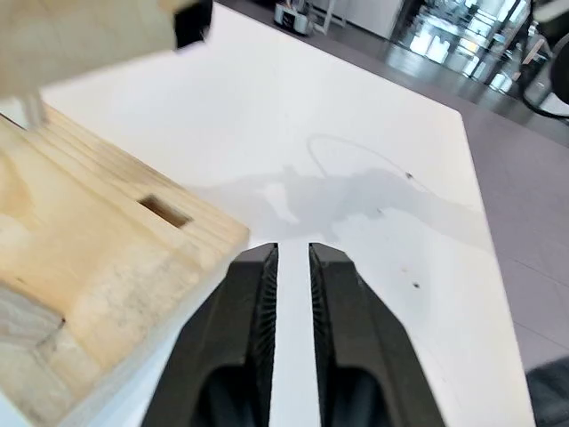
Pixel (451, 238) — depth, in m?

0.291 m

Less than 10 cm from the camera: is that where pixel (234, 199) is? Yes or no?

no

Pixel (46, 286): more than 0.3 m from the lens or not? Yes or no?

no

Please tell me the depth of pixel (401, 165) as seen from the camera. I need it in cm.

37.2 cm

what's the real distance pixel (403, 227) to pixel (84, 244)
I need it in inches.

10.6 in

